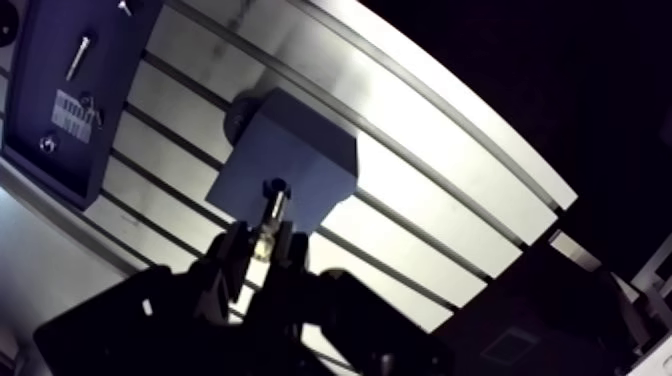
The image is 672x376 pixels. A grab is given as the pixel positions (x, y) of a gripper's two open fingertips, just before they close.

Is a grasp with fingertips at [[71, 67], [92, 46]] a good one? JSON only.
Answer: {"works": false, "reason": "too_narrow"}

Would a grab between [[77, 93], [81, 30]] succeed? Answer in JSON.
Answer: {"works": false, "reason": "slips"}

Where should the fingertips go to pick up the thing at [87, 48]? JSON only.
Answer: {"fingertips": [[70, 48], [92, 66]]}

